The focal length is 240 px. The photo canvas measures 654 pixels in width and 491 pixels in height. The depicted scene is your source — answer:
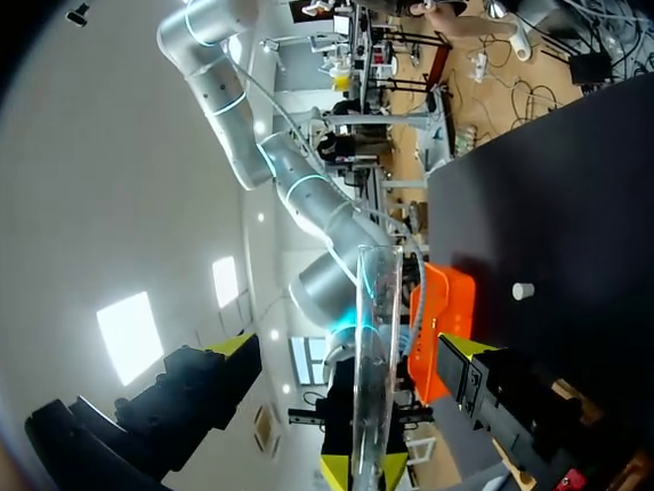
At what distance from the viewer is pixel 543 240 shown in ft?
0.665

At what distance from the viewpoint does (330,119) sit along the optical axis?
210.7cm

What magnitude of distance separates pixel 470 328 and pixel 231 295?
3256 mm

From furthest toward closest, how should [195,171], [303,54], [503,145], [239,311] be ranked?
[303,54], [239,311], [195,171], [503,145]

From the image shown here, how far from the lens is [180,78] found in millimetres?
1826

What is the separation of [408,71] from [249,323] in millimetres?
4519

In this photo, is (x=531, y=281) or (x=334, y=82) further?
(x=334, y=82)

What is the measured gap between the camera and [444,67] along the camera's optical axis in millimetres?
1571

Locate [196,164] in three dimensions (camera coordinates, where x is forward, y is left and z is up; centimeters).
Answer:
(246.7, 155.6, 94.6)

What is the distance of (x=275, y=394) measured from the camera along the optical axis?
4.043 metres

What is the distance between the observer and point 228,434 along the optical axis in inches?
88.30

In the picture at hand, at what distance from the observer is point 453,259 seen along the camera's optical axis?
1.574 feet

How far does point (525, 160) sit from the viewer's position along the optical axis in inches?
8.67

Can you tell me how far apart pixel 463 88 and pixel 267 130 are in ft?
14.406

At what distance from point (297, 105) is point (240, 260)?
150.65 inches

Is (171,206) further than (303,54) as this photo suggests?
No

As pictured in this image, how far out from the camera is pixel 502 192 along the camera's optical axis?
0.936 ft

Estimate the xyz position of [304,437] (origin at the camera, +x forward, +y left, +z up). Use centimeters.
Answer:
(399.8, 59.0, -412.3)

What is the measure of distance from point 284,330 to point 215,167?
3.942 meters

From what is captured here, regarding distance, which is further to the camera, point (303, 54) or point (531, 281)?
point (303, 54)

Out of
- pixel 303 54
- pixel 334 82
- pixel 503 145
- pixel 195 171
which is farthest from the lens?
pixel 303 54

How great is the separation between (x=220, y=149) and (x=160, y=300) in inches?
87.55

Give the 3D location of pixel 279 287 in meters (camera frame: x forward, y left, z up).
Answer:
(5.291, 1.074, -0.924)
